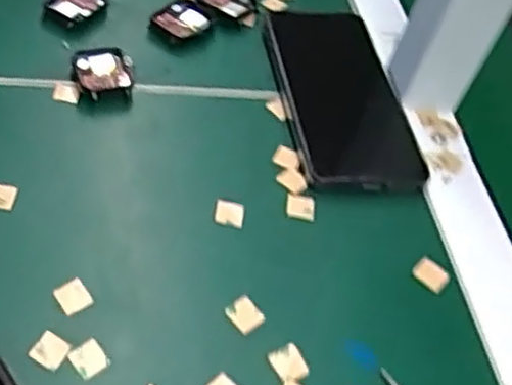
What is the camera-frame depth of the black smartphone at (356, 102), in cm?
48.6
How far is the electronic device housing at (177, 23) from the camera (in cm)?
52.9
